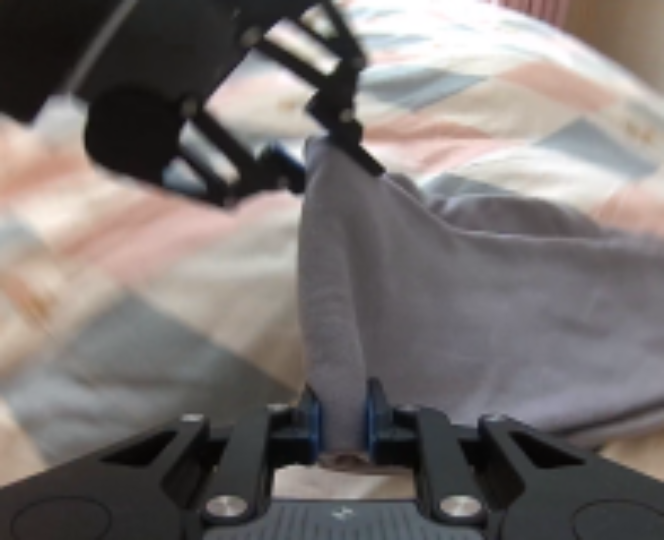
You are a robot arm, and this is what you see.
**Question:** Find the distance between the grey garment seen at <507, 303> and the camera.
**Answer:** ~20.8cm.

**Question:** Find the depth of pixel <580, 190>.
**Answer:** ~31.9cm.

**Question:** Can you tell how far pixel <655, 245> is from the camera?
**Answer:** ~24.3cm.

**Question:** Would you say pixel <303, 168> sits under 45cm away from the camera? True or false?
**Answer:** True.

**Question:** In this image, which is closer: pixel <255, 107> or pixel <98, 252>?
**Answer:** Pixel <98, 252>.

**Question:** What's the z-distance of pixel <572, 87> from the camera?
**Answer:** ~47.0cm.

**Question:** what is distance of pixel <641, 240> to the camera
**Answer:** ~25.1cm.

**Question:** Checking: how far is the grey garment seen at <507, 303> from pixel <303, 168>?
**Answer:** ~13.9cm.

